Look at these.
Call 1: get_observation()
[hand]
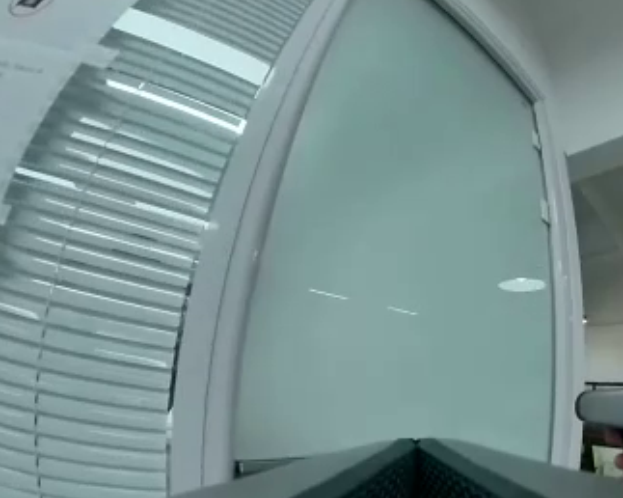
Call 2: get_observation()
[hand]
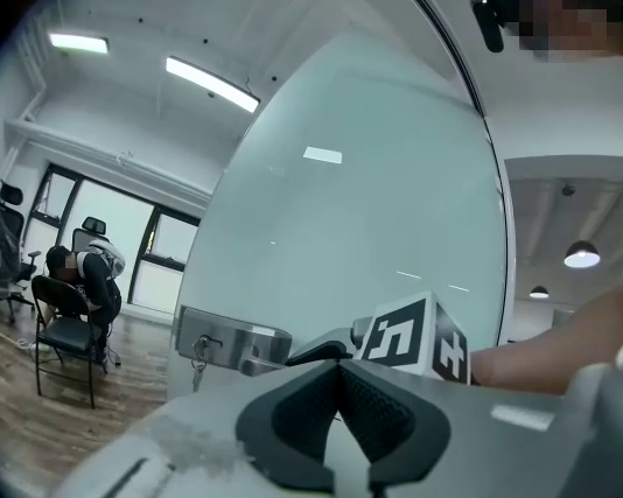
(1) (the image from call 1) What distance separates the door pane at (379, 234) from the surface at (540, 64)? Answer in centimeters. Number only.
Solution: 147.1
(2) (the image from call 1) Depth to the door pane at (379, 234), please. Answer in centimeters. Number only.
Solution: 48.2
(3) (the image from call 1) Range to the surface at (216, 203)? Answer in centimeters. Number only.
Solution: 35.1
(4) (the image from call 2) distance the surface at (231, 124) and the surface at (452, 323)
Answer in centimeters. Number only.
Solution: 340.2
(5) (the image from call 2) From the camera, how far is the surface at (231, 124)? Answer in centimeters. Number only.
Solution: 244.0
